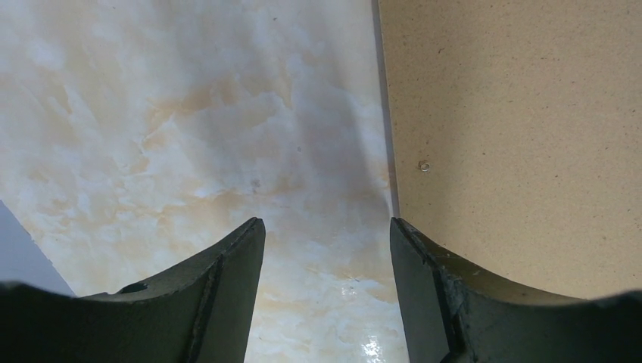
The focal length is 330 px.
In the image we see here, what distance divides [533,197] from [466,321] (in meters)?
0.101

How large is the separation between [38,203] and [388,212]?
0.203m

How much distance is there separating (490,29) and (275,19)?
3.19 inches

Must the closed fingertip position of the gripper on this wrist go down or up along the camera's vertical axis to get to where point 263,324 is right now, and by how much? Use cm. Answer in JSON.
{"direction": "down", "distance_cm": 7.1}

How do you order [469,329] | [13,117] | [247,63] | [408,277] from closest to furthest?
[469,329], [408,277], [247,63], [13,117]

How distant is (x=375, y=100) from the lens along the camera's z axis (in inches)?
5.34

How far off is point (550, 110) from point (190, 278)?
14.0cm

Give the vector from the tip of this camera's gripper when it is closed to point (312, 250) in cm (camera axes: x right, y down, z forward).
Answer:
(-0.8, 1.8, 2.6)

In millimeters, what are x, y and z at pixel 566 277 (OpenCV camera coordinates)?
(117, 47, 158)

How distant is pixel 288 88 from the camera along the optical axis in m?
0.139

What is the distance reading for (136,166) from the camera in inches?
6.65

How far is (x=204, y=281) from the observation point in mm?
78

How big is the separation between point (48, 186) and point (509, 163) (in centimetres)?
24.0

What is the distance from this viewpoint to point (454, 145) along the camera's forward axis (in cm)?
13.9

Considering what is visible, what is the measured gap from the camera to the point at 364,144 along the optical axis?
5.70 inches

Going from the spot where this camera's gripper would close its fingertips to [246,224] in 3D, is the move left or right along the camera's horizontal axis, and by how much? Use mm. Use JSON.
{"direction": "left", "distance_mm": 33}

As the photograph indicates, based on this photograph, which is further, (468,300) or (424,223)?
(424,223)

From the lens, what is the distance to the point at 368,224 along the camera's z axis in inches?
6.39

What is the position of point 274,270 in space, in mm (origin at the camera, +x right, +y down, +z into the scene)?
(-29, 50, 185)

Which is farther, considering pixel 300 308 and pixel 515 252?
pixel 300 308

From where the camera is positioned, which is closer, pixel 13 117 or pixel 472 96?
pixel 472 96

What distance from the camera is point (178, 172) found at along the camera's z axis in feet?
0.547

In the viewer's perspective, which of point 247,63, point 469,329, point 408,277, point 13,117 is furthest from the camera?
point 13,117

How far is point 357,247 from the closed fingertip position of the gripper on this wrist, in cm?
3.0

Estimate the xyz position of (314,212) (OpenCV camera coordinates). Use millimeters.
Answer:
(-6, 16, 164)

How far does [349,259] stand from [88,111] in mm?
150

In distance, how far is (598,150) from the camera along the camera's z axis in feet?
0.428
